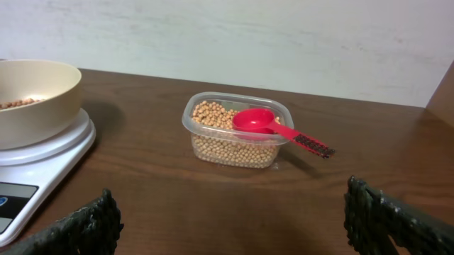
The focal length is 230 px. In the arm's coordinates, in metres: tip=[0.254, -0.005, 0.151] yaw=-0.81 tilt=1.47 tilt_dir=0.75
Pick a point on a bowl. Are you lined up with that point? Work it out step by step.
Bowl: at (38, 80)
Where the gripper would land if it went straight down: below the picture
Error right in the picture ≈ -0.284 m
Error up in the picture ≈ 0.276 m
Picture right, in the arm's axes = (cos(yaw), sin(yaw)) = (cos(-0.81), sin(-0.81)) = (0.689, -0.724)
Picture up, in the arm's axes = (-sin(yaw), cos(yaw)) = (0.724, 0.689)
Move = error right * picture right + error up * picture up = -0.284 * (0.689, -0.724) + 0.276 * (0.724, 0.689) = (0.004, 0.396) m
Target = tip + move = (0.254, -0.005) + (0.004, 0.396) = (0.258, 0.391) m
Distance to move = sqrt(0.004^2 + 0.396^2) = 0.396 m
Lined up (within 0.02 m)? 0.396 >= 0.02, so no
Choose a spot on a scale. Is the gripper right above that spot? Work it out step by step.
Scale: at (37, 165)
Where the gripper would land if it went straight down: below the picture
Error right in the picture ≈ -0.218 m
Error up in the picture ≈ 0.152 m
Picture right, in the arm's axes = (cos(yaw), sin(yaw)) = (cos(-0.81), sin(-0.81)) = (0.689, -0.724)
Picture up, in the arm's axes = (-sin(yaw), cos(yaw)) = (0.724, 0.689)
Move = error right * picture right + error up * picture up = -0.218 * (0.689, -0.724) + 0.152 * (0.724, 0.689) = (-0.040, 0.263) m
Target = tip + move = (0.254, -0.005) + (-0.040, 0.263) = (0.214, 0.258) m
Distance to move = sqrt((-0.040)^2 + 0.263^2) = 0.266 m
Lined up (within 0.02 m)? 0.266 >= 0.02, so no
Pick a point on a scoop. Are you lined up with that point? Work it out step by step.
Scoop: at (254, 120)
Where the gripper would land if it went straight down: below the picture
Error right in the picture ≈ 0.052 m
Error up in the picture ≈ 0.234 m
Picture right, in the arm's axes = (cos(yaw), sin(yaw)) = (cos(-0.81), sin(-0.81)) = (0.689, -0.724)
Picture up, in the arm's axes = (-sin(yaw), cos(yaw)) = (0.724, 0.689)
Move = error right * picture right + error up * picture up = 0.052 * (0.689, -0.724) + 0.234 * (0.724, 0.689) = (0.205, 0.124) m
Target = tip + move = (0.254, -0.005) + (0.205, 0.124) = (0.459, 0.119) m
Distance to move = sqrt(0.205^2 + 0.124^2) = 0.240 m
Lined up (within 0.02 m)? 0.240 >= 0.02, so no
